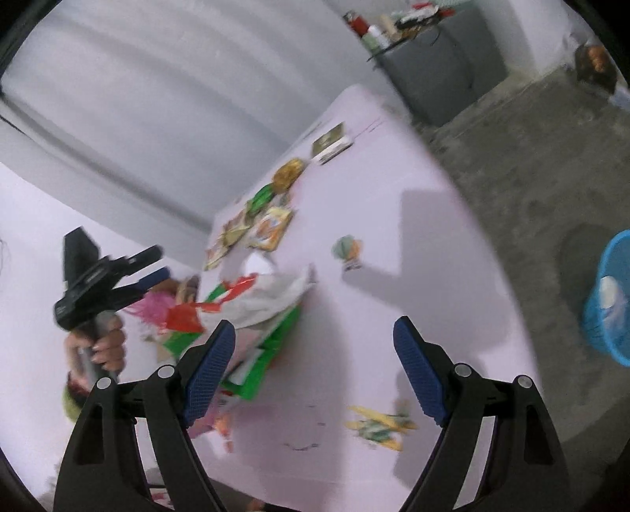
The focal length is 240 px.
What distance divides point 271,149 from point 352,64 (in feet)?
1.694

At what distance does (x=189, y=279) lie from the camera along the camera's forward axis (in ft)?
3.924

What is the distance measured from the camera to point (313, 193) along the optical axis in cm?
37.6

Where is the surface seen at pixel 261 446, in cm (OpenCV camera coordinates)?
(-6.5, 23.2, 23.1)

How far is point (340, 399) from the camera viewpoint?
0.647 feet

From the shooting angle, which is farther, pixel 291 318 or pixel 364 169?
pixel 364 169

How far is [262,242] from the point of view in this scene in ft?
1.404

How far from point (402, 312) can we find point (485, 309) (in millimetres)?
72

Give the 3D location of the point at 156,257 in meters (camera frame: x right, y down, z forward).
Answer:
(-0.191, -0.002, 0.253)

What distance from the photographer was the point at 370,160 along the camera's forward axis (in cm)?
31.2

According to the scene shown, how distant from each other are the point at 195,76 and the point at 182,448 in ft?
3.481

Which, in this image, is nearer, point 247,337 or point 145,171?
point 247,337

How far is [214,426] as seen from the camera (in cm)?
30.9

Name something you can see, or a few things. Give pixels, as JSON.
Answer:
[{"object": "concrete floor", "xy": [543, 150]}]

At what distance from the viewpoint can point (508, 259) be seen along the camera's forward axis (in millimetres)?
492

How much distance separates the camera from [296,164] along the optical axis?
1.394ft

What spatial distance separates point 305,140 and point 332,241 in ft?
1.132

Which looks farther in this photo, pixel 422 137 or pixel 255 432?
pixel 422 137
